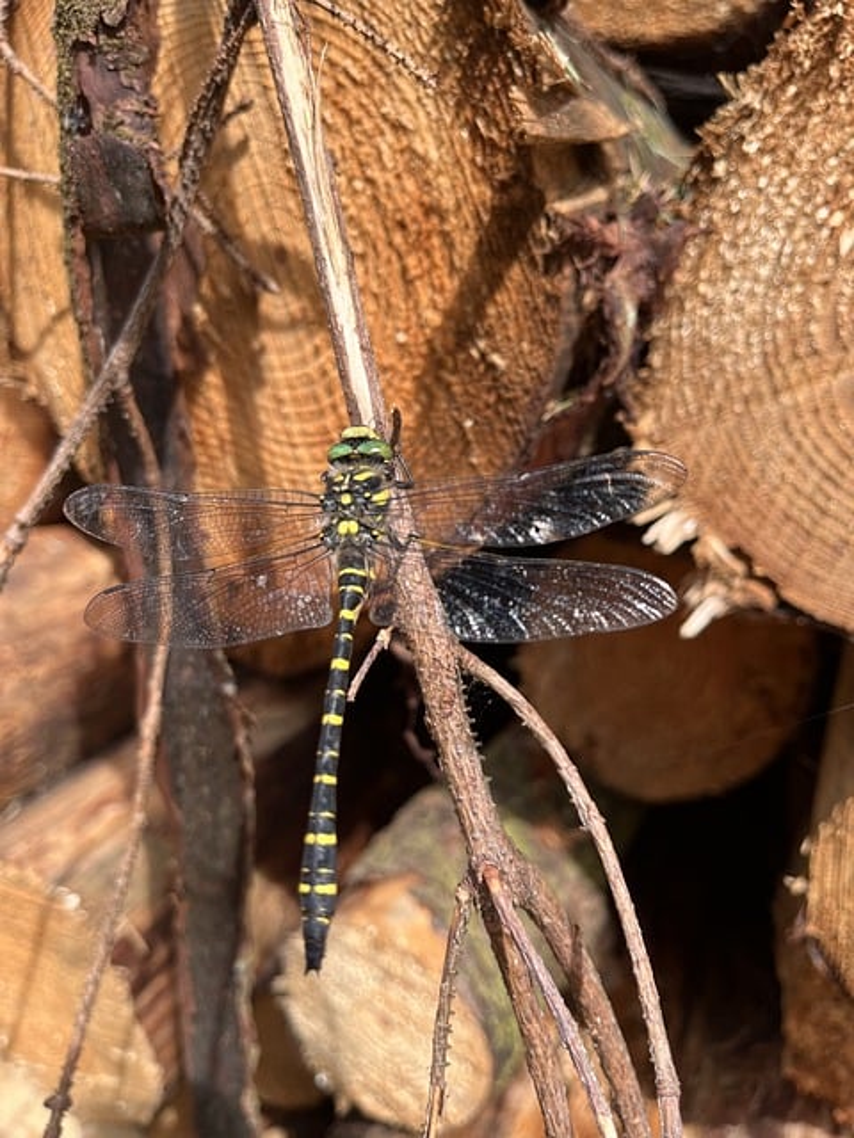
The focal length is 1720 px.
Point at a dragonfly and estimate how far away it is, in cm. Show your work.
Position in the image: (358, 569)
Opposite edges: (86, 617), (678, 484)
Size in the image = sqrt((678 - 86)^2 + (617 - 484)^2) = 607 px
Physical size: about 8.7 cm
Depth = focal length * physical size / size in the image = 1720 * 8.7 / 607 = 24.7 cm
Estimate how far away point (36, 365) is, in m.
0.265
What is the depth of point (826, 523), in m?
0.218
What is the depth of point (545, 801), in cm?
27.4
